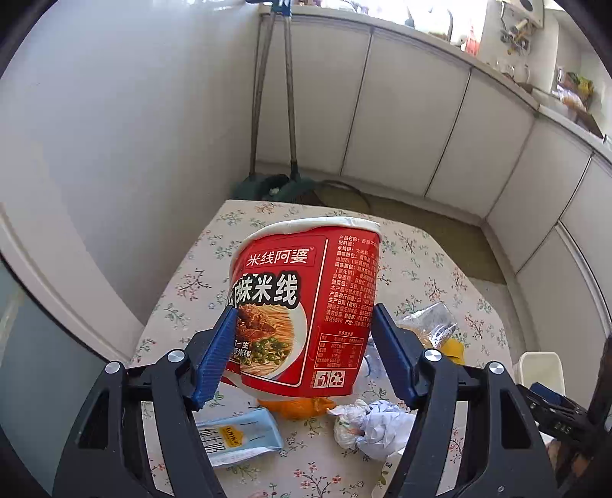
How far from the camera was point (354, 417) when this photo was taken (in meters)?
0.20

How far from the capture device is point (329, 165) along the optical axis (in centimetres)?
95.0

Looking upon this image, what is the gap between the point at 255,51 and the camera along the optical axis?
0.61 m

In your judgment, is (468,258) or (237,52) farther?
(468,258)

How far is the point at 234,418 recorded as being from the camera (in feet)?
0.60

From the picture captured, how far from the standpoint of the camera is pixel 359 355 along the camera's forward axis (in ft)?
0.33

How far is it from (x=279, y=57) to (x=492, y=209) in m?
1.19

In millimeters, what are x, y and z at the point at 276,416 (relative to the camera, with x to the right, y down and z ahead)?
(-33, 188, 218)

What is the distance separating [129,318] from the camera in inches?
9.84

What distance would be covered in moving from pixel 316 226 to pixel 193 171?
1.843 feet

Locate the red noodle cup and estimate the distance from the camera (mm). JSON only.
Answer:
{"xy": [306, 302], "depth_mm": 99}

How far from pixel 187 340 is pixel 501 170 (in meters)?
1.27

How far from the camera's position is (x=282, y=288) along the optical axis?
10.5cm

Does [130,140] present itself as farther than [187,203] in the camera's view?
No

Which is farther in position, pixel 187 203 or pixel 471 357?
pixel 187 203

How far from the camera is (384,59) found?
0.59 metres

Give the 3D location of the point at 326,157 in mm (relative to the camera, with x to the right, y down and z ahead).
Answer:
(84, -385, 923)

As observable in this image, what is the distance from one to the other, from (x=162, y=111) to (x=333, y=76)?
0.61 m

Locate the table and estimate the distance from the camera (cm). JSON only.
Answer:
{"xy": [420, 245], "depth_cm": 44.4}
